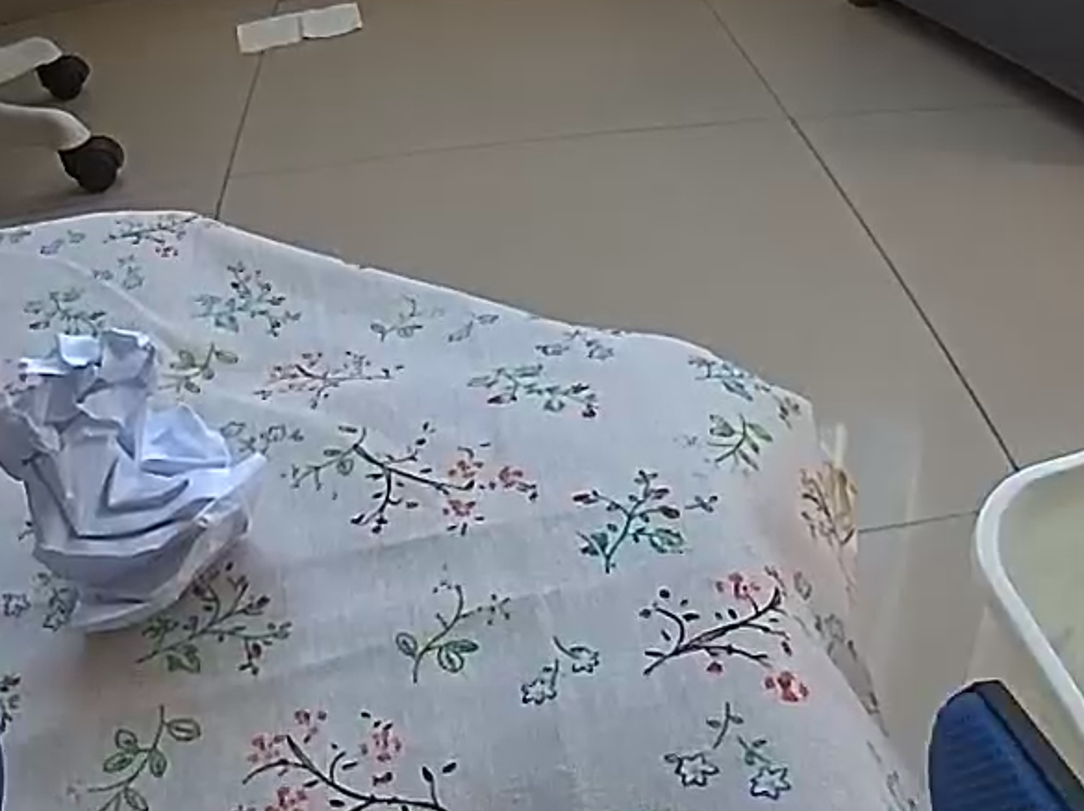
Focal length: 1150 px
Suppose the planner flips the frame vertically. Which side, right or left, holds the white tissue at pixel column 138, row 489?
[A] left
[B] right
A

Suppose a sheet of paper hides the photo's left half. Would most of the white tissue be hidden?
[A] yes
[B] no
A

